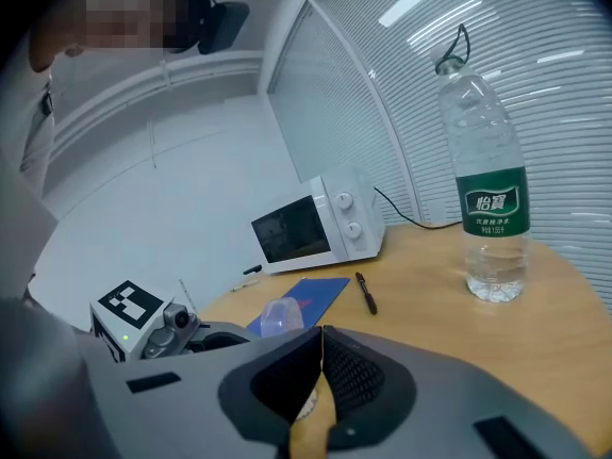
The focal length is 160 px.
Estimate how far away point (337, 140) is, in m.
0.916
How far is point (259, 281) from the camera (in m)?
0.588
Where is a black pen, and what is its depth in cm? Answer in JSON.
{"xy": [360, 278], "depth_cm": 34.1}
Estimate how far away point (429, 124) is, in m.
0.473
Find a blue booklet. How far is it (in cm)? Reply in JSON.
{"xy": [315, 295], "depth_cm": 34.9}
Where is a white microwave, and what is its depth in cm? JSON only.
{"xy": [329, 220], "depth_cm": 41.6}
